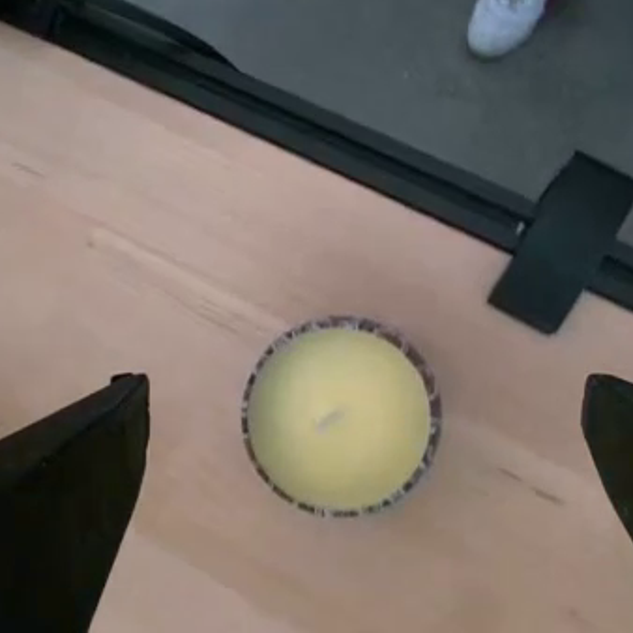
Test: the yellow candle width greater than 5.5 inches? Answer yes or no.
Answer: no
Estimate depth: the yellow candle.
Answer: 7.5 inches
